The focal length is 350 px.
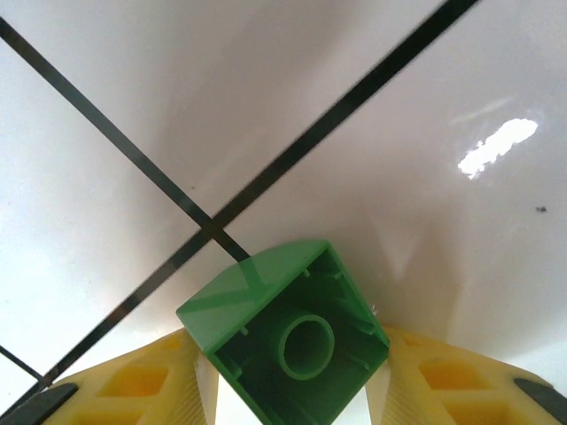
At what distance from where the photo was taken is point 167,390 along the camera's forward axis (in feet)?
0.200

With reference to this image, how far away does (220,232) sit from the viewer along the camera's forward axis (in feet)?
0.278

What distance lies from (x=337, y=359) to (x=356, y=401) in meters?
0.031

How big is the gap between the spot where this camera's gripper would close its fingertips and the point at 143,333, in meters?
0.045

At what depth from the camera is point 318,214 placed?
0.256ft

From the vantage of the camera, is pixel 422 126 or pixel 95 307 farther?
pixel 95 307

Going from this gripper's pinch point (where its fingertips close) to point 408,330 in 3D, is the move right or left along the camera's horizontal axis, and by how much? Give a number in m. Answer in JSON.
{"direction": "right", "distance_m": 0.030}

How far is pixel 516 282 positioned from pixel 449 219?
2.2cm

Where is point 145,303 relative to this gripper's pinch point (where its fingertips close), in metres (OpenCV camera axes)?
(-0.041, -0.010, 0.006)

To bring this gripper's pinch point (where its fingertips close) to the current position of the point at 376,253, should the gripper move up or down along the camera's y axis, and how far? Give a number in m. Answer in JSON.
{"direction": "up", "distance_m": 0.026}

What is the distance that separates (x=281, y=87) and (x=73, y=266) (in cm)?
7.7

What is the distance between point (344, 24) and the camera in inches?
2.42

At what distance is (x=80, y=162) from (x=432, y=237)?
83mm

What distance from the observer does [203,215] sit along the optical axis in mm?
84

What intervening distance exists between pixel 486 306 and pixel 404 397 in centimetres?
3.5

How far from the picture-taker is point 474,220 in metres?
0.073

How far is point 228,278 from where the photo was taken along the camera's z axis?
0.084 meters

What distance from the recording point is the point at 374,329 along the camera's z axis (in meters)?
0.075

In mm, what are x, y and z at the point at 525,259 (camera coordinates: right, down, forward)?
(52, 9, 74)

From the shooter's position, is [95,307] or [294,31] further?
[95,307]

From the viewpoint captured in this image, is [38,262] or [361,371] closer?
[361,371]

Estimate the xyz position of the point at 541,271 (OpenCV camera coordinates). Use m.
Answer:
(0.056, 0.012, 0.075)

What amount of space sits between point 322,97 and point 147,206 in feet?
0.160

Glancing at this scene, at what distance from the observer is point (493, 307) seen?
0.080 metres

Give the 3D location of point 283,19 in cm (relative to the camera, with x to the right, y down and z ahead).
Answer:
(0.0, -3.6, 6.3)
